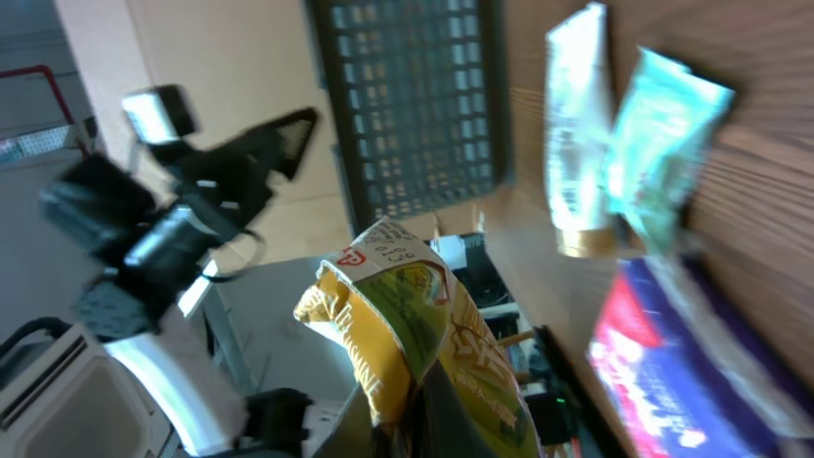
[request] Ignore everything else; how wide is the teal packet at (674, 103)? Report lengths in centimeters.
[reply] Approximately 6cm
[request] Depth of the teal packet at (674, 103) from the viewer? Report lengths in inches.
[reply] Approximately 10in
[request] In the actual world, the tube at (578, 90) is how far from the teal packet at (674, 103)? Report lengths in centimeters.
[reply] Approximately 11cm
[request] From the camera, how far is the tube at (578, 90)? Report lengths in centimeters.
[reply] Approximately 35cm
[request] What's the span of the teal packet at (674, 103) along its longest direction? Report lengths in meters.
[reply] Approximately 0.10m
